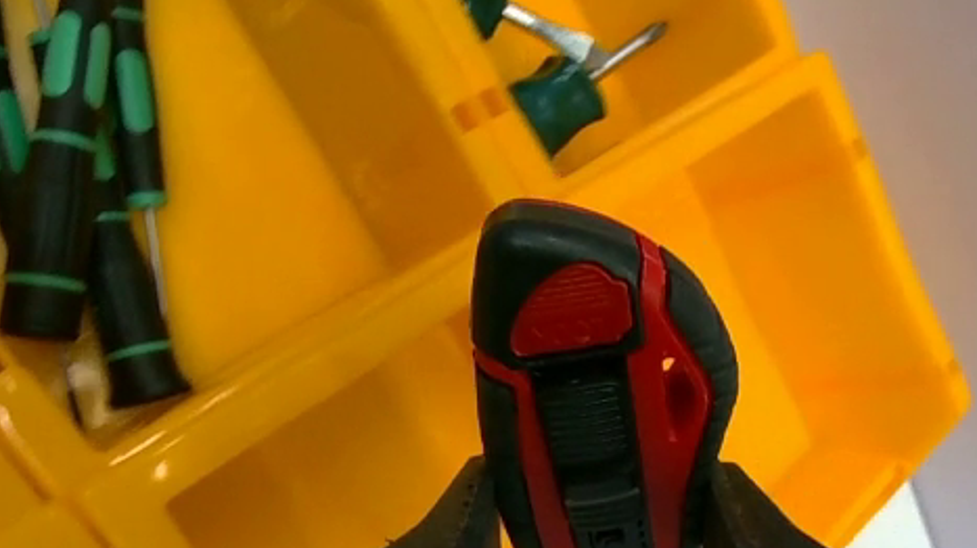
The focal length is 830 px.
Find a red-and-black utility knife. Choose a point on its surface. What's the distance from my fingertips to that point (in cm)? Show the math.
Where the fingertips would meet: at (601, 480), depth ≈ 14.9 cm
Red-and-black utility knife: at (599, 339), depth ≈ 11.1 cm
Ahead = object depth - fingertip depth = 11.1 - 14.9 = -3.8 cm
Right of the fingertips ≈ 0.0 cm
Down from the fingertips ≈ -2.5 cm
Total distance = √(ahead² + right² + down²) = √((-3.8)² + 0.0² + (-2.5)²) = 4.5 cm
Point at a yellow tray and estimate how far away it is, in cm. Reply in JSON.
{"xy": [344, 130], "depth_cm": 23.0}
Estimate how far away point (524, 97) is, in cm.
25.9
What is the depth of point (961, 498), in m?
0.378
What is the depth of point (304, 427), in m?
0.240
